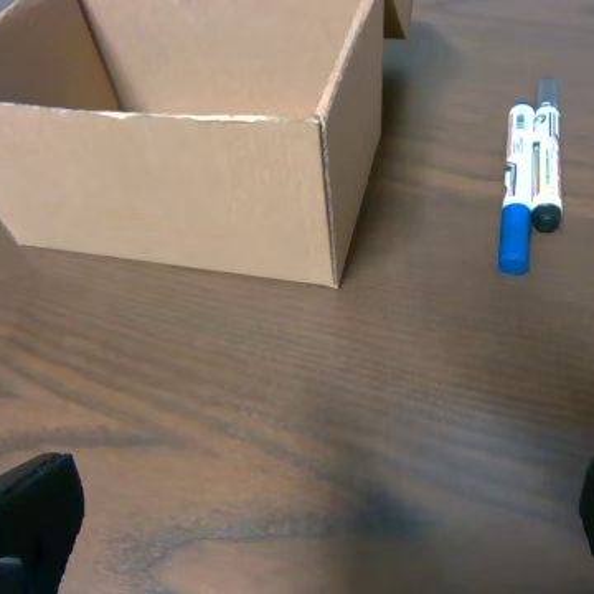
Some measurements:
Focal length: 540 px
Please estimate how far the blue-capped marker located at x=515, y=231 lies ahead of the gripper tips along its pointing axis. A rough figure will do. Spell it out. nineteen centimetres
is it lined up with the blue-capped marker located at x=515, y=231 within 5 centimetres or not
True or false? false
